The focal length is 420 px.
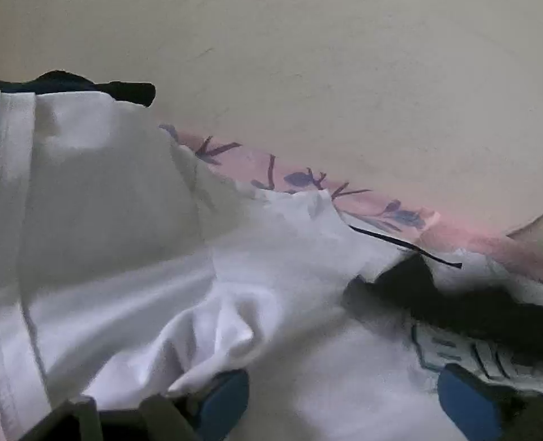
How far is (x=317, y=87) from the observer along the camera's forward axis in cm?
45.8

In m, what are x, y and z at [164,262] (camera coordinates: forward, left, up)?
(0.231, 0.060, -0.022)

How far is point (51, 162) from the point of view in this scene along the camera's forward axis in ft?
0.57

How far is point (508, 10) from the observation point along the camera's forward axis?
0.40 meters

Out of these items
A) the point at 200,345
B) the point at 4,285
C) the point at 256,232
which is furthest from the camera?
the point at 256,232

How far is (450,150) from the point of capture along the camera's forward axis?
484 millimetres

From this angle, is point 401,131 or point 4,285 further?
point 401,131

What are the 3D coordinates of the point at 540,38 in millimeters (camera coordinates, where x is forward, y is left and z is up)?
(414, -315, 239)

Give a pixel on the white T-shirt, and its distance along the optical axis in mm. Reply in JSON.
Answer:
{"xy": [156, 245], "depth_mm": 230}

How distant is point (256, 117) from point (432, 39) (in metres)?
0.22

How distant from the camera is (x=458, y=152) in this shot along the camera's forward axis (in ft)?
1.59

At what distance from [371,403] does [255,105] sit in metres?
0.36

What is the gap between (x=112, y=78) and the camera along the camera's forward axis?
447 mm

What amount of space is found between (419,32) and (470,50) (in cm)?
6.6

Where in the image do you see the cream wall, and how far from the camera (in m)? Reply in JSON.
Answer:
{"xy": [338, 72], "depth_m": 0.450}

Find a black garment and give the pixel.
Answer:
(495, 315)

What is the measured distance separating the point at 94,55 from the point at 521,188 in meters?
0.56

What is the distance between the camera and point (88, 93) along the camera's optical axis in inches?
8.31

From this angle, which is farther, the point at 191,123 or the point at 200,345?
the point at 191,123

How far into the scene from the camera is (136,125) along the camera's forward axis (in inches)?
8.88

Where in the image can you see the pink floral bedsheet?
(338, 192)
